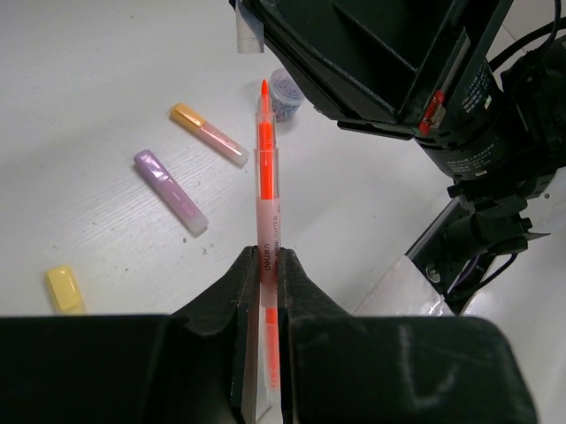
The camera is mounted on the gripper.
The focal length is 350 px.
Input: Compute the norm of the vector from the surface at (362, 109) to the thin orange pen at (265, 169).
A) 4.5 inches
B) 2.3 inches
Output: B
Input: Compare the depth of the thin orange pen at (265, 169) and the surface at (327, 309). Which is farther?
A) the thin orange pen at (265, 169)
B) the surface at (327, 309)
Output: A
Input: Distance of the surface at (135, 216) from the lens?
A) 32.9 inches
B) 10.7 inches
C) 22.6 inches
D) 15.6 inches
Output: D
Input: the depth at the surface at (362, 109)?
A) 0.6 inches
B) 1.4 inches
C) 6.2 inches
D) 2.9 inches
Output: C
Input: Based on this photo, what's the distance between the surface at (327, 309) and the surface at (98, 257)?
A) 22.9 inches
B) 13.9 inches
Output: B
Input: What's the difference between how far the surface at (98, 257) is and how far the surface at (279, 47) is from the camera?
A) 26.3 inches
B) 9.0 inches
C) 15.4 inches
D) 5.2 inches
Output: B
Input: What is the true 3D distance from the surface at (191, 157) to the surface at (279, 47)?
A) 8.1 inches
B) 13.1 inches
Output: B
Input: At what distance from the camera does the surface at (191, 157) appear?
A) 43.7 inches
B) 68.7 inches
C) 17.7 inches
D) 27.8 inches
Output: C
